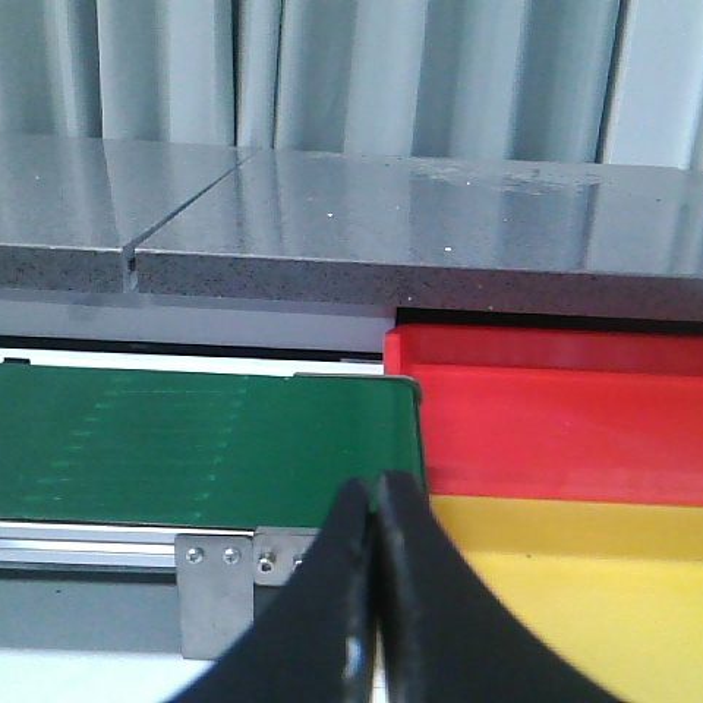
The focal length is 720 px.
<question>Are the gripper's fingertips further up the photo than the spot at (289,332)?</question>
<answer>no</answer>
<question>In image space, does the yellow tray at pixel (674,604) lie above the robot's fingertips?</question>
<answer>no</answer>
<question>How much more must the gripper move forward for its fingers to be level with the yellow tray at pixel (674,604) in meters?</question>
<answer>0.200</answer>
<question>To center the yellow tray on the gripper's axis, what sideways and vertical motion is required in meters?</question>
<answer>right: 0.150 / down: 0.186</answer>
